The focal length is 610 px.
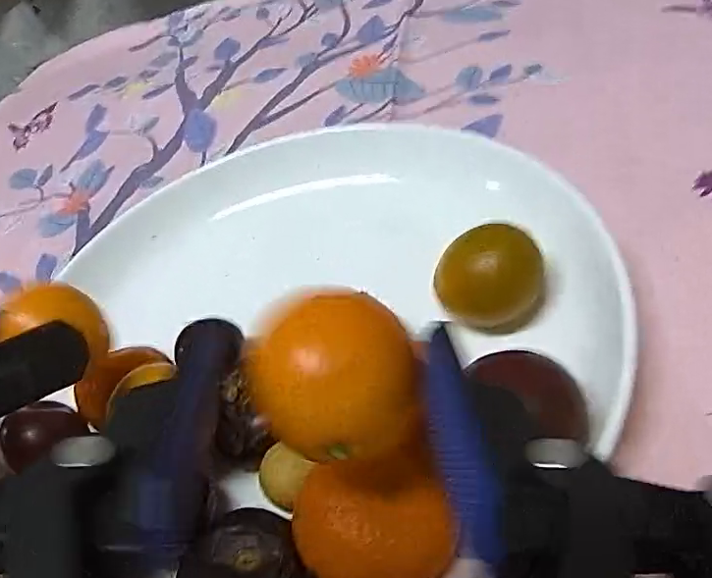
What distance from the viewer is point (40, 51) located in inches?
46.13

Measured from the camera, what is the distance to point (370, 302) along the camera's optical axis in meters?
0.128

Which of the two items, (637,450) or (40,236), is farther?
(40,236)

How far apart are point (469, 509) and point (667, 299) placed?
0.167 meters

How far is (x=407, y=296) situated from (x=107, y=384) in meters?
0.123

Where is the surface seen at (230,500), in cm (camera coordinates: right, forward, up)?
(-4.3, 20.3, -7.6)

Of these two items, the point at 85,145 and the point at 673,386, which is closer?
the point at 673,386

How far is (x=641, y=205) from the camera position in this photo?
24.6 centimetres

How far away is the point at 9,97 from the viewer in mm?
608

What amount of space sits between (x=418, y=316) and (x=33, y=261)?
26.5 centimetres

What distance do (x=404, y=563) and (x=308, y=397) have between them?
59 mm

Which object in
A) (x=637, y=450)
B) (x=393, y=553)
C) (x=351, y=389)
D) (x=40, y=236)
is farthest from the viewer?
(x=40, y=236)

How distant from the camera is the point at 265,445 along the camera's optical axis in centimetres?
19.9

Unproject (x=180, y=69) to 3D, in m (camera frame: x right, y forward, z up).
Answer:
(-0.156, 0.493, 0.191)

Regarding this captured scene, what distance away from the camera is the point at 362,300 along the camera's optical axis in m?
0.128

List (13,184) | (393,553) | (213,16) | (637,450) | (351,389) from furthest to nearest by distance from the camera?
(213,16)
(13,184)
(637,450)
(393,553)
(351,389)

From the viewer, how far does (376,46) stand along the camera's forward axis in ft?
1.361

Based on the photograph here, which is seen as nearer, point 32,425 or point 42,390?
point 42,390

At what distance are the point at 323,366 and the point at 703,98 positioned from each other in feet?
0.904

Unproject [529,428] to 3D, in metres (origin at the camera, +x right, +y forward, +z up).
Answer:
(0.027, 0.092, -0.023)

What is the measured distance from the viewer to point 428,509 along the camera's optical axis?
0.490ft

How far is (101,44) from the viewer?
2.033 feet

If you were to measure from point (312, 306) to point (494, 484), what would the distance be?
5.8cm
